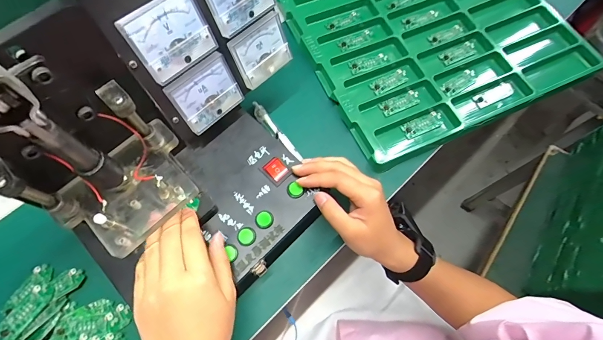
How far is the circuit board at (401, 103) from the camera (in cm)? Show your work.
Edge pixels: (380, 109), (418, 93)
Real span ≈ 5.6 cm
Span in the image = √((418 - 380)² + (109 - 93)²) = 41 px
Focal length ≈ 320 px
Depth = focal length · real span / span in the image = 320 · 5.6 / 41 = 43.7 cm
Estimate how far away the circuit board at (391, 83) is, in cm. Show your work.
Edge pixels: (371, 89), (406, 71)
Real span ≈ 5.6 cm
Span in the image = √((406 - 371)² + (89 - 71)²) = 39 px
Depth = focal length · real span / span in the image = 320 · 5.6 / 39 = 45.9 cm
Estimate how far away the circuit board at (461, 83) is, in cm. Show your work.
Edge pixels: (443, 92), (475, 72)
Real span ≈ 5.3 cm
Span in the image = √((475 - 443)² + (92 - 72)²) = 38 px
Depth = focal length · real span / span in the image = 320 · 5.3 / 38 = 44.6 cm
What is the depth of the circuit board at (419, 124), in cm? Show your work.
Edge pixels: (403, 132), (442, 114)
Real span ≈ 5.6 cm
Span in the image = √((442 - 403)² + (132 - 114)²) = 43 px
Depth = focal length · real span / span in the image = 320 · 5.6 / 43 = 41.7 cm
